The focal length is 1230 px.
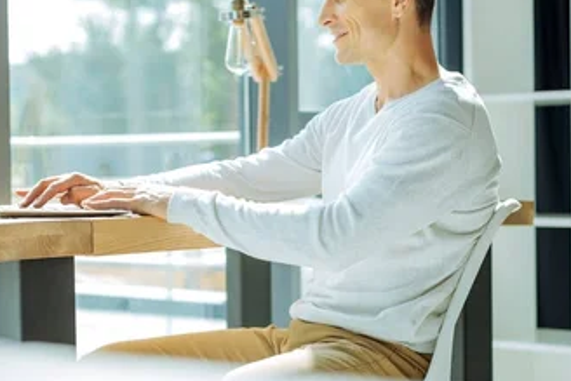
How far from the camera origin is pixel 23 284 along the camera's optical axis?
162 cm

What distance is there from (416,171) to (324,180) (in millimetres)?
458

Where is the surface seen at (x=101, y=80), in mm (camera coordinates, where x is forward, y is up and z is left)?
(3154, 284, 475)

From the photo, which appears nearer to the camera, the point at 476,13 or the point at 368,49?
the point at 368,49

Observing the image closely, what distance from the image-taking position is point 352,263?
179 cm

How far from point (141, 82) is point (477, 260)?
5.37 feet

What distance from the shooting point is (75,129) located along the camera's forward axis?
3.08 m

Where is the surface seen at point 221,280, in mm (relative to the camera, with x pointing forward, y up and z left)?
(3505, -259, 181)

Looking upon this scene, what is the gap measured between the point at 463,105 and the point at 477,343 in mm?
443

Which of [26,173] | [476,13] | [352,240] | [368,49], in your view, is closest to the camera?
[352,240]

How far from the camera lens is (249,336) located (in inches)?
83.4

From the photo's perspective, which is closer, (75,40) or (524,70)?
(75,40)

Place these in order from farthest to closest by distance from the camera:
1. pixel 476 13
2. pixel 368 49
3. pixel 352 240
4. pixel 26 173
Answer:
pixel 476 13
pixel 26 173
pixel 368 49
pixel 352 240

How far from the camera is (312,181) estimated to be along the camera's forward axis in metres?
2.40

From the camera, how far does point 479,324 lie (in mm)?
2113

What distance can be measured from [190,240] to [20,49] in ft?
3.91

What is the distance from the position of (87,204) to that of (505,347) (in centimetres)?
228

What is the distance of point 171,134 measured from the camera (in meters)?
3.35

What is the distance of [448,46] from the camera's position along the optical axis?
4.30 meters

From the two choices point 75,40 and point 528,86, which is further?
point 528,86

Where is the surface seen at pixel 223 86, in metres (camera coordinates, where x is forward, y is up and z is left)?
(3.54, 0.30, 0.18)

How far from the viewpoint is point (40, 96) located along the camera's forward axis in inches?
117

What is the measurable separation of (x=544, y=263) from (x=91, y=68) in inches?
70.5
